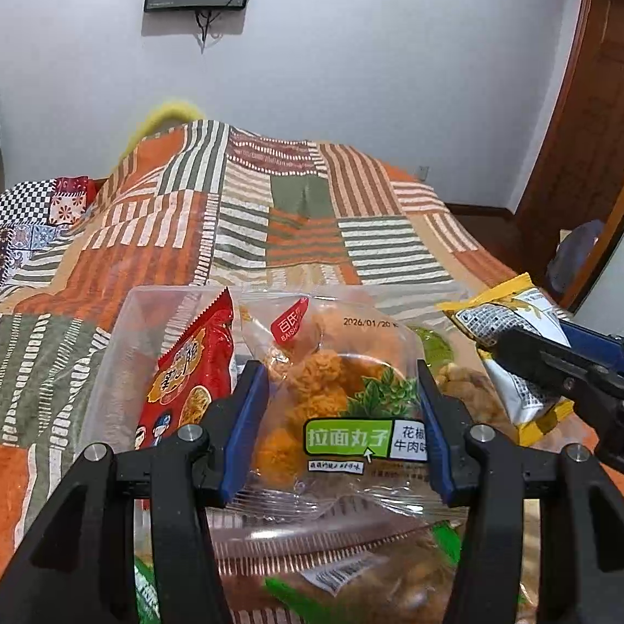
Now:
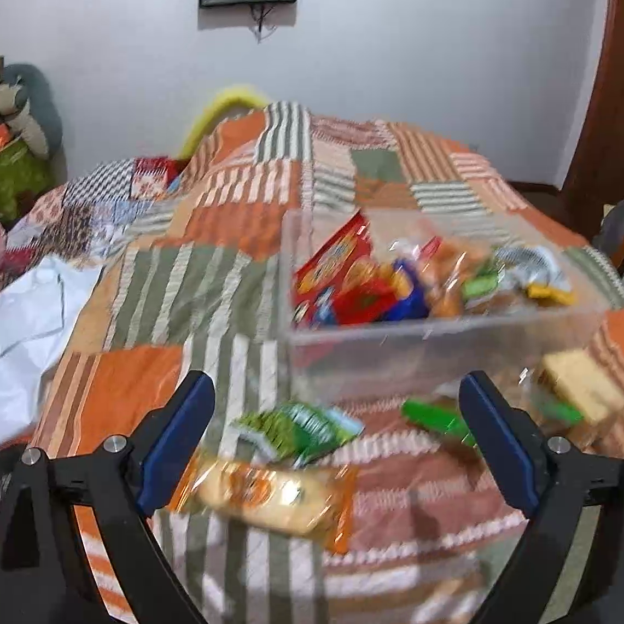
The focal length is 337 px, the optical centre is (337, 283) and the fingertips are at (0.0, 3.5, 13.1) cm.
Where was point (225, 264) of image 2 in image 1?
[82, 343]
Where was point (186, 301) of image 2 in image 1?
[35, 392]
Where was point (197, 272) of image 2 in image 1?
[49, 353]
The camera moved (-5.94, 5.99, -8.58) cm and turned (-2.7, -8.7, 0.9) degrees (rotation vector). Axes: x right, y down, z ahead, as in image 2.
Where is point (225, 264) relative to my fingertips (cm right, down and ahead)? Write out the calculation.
In image 1: (82, 343)
Lens distortion: too large to triangulate
Depth by eye ≈ 32.4 cm
Right of the camera ≈ -11.2 cm
Down from the camera ≈ -1.9 cm
Offset = (right, down, depth) - fingertips = (-11.2, -1.9, 32.4) - (0.0, 3.5, 13.1) = (-11.2, -5.4, 19.3) cm
Between the fingers? no
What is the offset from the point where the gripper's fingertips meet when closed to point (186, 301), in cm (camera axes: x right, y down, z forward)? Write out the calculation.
In image 1: (35, 392)
Lens distortion: too large to triangulate
Depth by eye ≈ 28.4 cm
Right of the camera ≈ -13.8 cm
Down from the camera ≈ 1.7 cm
Offset = (right, down, depth) - fingertips = (-13.8, 1.7, 28.4) - (0.0, 3.5, 13.1) = (-13.8, -1.8, 15.3) cm
Between the fingers? no
